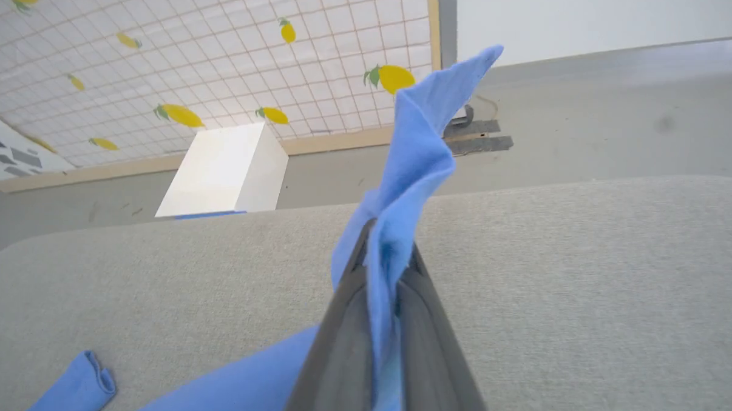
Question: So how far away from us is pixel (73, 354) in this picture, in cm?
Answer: 29.2 cm

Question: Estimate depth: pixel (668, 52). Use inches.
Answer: 32.4 in

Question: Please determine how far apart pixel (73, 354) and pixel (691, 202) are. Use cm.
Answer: 60.8 cm

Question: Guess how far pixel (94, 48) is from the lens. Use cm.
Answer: 66.3 cm

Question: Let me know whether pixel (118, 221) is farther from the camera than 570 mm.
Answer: yep

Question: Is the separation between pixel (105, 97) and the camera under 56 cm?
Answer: nope

